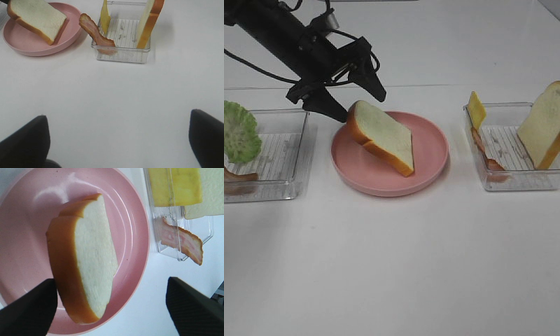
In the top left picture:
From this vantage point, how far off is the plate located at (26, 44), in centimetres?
51.7 cm
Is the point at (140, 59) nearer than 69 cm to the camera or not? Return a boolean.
True
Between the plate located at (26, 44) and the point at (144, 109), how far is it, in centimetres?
34.0 cm
